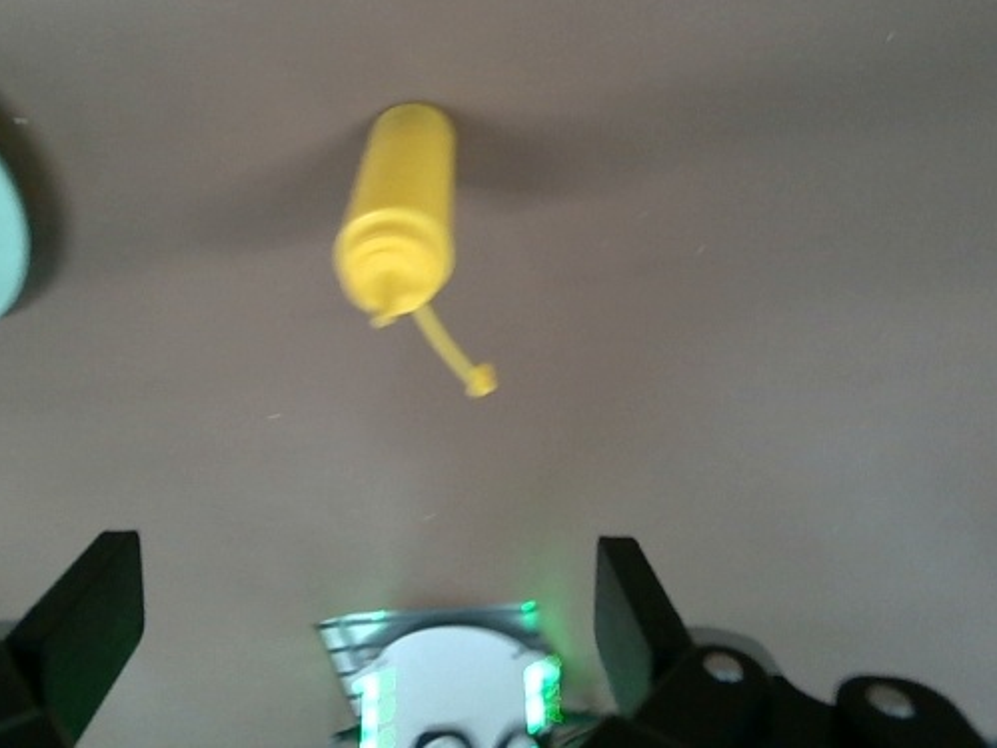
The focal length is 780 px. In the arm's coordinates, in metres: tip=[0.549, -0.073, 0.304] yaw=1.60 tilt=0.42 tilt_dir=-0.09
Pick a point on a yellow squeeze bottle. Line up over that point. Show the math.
Yellow squeeze bottle: pixel (394, 247)
Spot straight below the gripper: (429, 99)
Error right in the image ~ -0.008 m
Error up in the image ~ -0.015 m
Image right, in the arm's axes = (cos(yaw), sin(yaw)) = (cos(1.60), sin(1.60)) = (-0.029, 1.000)
Image up, in the arm's axes = (-sin(yaw), cos(yaw)) = (-1.000, -0.029)
Move = error right * image right + error up * image up = -0.008 * (-0.029, 1.000) + (-0.015) * (-1.000, -0.029) = (0.015, -0.008) m
Goal = tip + move = (0.549, -0.073) + (0.015, -0.008) = (0.564, -0.081) m
Distance to move = sqrt(0.015**2 + (-0.008)**2) = 0.017 m
Lined up to begin with (within 0.02 m)? 0.017 < 0.02, so yes
